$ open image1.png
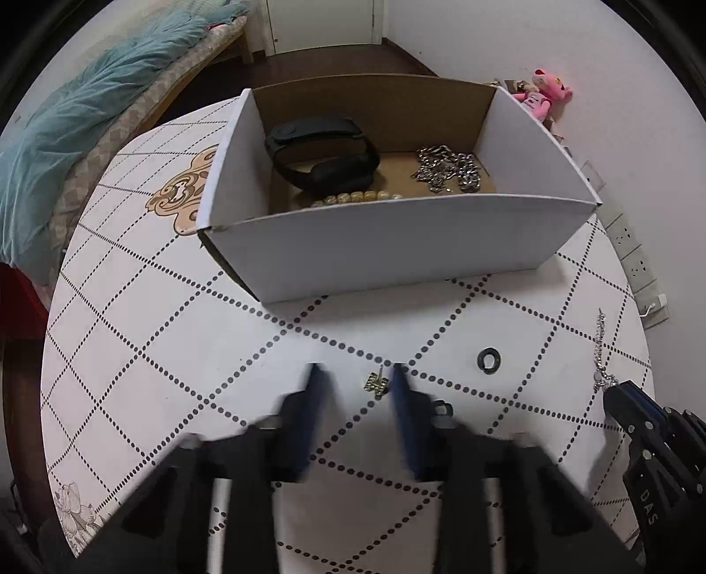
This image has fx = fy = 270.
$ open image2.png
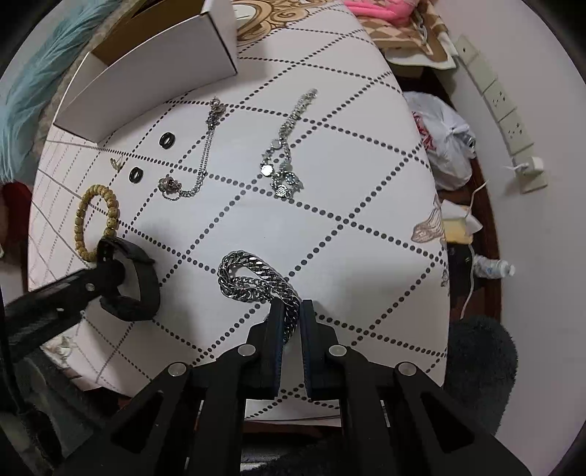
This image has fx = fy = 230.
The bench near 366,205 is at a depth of 12.8 cm.
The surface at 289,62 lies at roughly 13.8 cm from the camera.
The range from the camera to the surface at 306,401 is 12.7 cm.
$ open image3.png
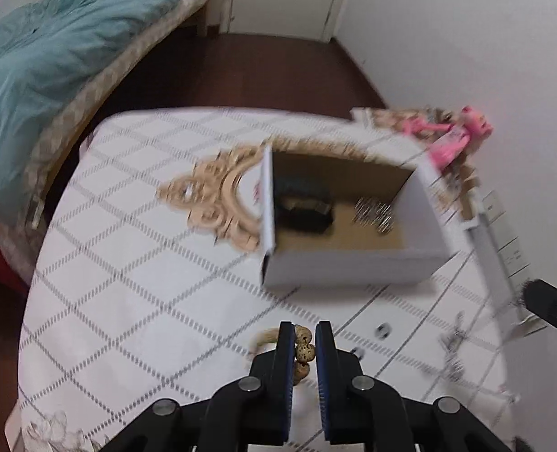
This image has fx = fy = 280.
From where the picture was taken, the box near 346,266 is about 22.7 cm away.
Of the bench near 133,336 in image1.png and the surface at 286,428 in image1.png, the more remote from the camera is the bench near 133,336 in image1.png.
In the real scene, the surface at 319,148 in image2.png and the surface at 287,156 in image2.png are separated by 2.1 cm, point to point.
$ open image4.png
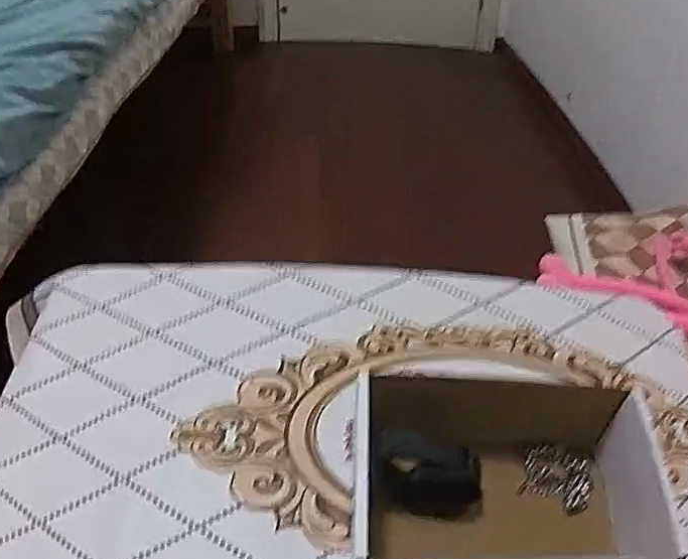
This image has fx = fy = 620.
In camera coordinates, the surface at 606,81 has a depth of 151.0 cm.
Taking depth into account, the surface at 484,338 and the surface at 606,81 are 133.0 cm apart.
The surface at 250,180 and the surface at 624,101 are 96.1 cm apart.
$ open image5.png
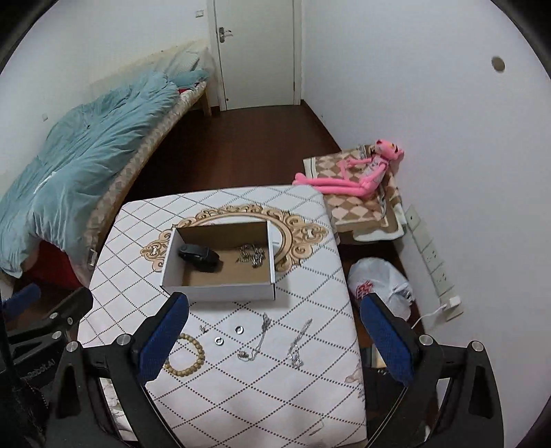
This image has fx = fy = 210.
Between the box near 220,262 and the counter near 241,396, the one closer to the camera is the counter.
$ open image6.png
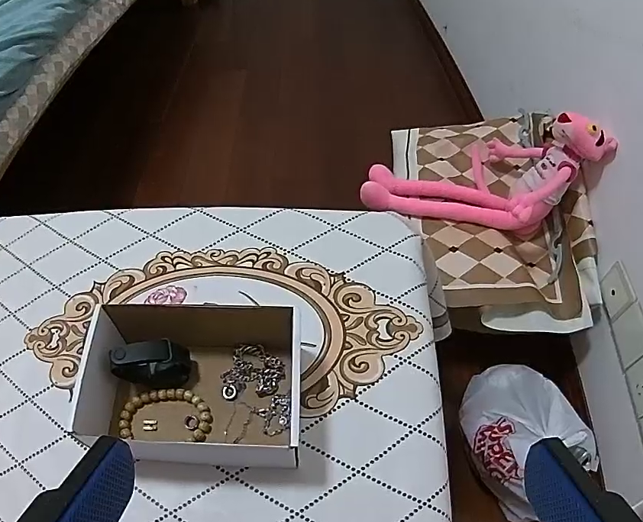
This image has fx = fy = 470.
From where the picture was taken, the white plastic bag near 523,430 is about 66.5 cm away.
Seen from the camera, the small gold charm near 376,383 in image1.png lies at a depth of 12.8 cm.
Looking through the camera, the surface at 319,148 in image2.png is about 13.3 cm away.
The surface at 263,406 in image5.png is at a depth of 24.0 cm.
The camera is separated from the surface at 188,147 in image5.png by 158.7 cm.
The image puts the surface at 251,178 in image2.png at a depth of 13.7 cm.
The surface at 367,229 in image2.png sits 12.8 cm from the camera.
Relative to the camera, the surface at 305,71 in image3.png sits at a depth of 156.3 cm.
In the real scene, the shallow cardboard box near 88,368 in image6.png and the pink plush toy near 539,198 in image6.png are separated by 69.8 cm, point to point.
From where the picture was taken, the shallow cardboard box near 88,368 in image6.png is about 34.9 cm away.
